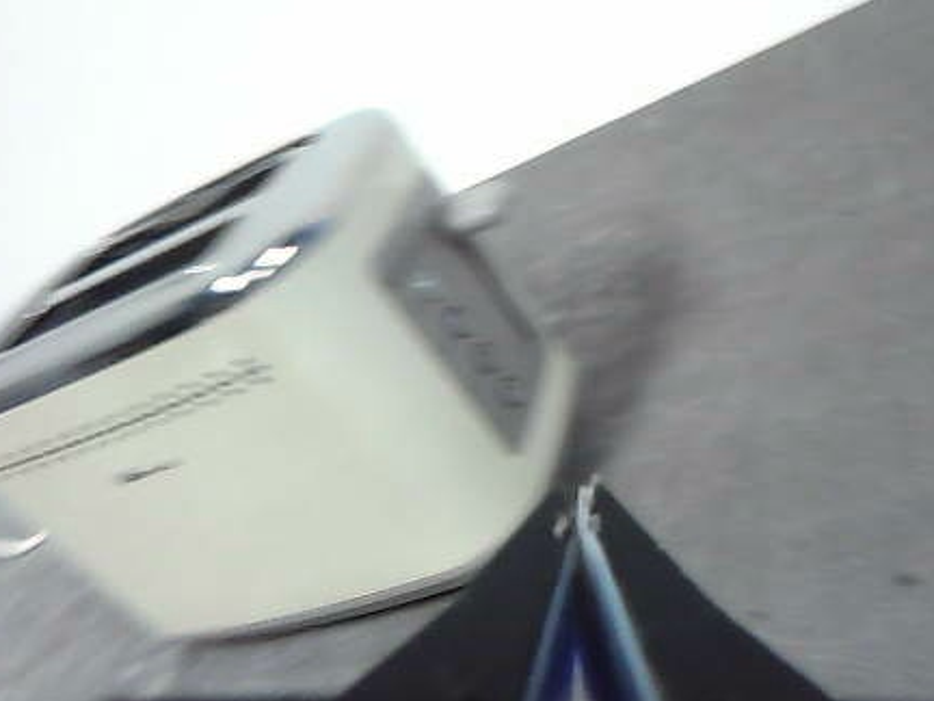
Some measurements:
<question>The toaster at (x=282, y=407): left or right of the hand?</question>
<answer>My answer: left.</answer>
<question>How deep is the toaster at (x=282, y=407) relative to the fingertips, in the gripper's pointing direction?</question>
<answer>The toaster at (x=282, y=407): 22.6 cm.</answer>
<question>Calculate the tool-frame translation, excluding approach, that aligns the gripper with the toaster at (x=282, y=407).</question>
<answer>You'd move 11.2 cm left and 9.0 cm down.</answer>
